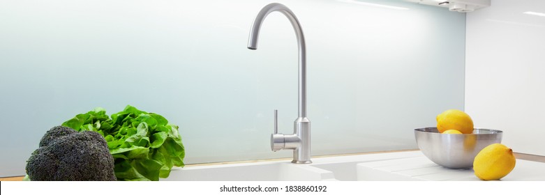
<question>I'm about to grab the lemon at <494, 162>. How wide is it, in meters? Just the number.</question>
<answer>0.07</answer>
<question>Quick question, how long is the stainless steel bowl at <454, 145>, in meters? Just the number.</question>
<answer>0.18</answer>
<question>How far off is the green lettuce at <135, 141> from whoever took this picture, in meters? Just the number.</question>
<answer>1.33</answer>
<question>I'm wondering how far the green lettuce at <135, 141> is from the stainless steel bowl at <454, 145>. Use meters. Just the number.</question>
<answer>0.66</answer>
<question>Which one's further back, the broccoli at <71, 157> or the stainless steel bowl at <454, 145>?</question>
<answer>stainless steel bowl</answer>
